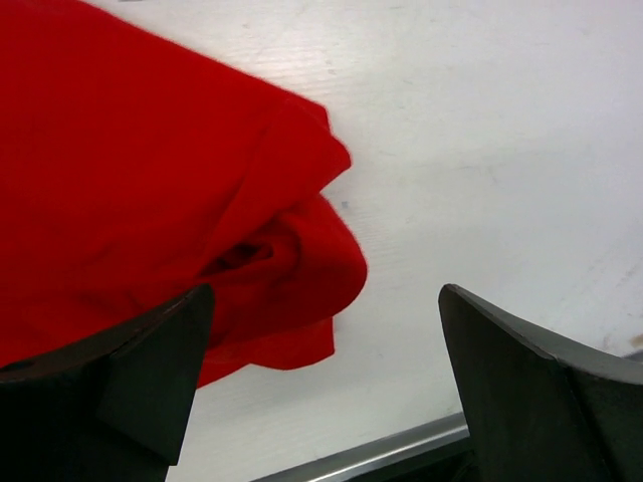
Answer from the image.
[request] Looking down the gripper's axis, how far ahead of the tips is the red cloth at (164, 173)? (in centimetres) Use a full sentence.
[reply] Along the tool axis, the red cloth at (164, 173) sits beyond the tool tip by 6.9 centimetres.
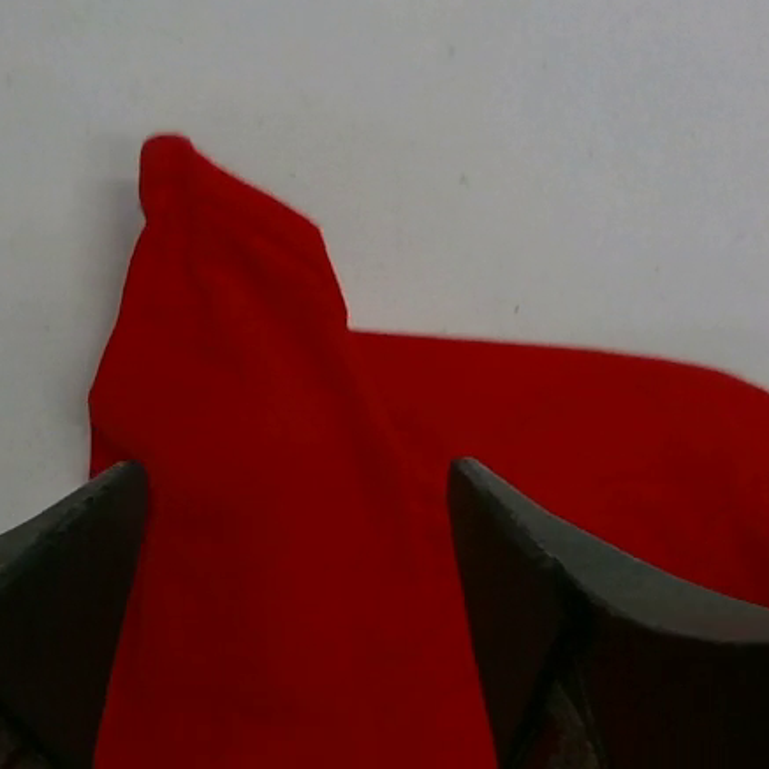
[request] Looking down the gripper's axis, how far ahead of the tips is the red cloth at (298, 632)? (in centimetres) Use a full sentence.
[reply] Along the tool axis, the red cloth at (298, 632) sits beyond the tool tip by 1.9 centimetres.
